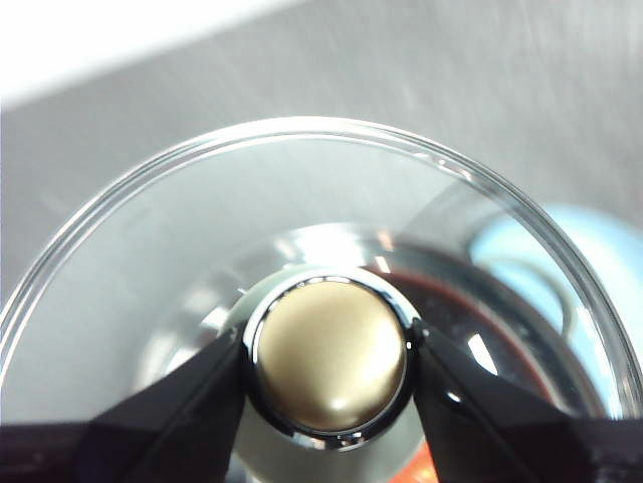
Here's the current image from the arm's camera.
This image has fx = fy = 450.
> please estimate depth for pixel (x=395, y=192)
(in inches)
~19.8 in
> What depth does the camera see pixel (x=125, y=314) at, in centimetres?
~42.0 cm
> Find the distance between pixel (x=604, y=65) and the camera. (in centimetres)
~64.0 cm
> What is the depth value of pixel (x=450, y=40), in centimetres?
~68.0 cm
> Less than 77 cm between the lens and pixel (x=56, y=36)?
yes
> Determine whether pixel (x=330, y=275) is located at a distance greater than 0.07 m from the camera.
yes
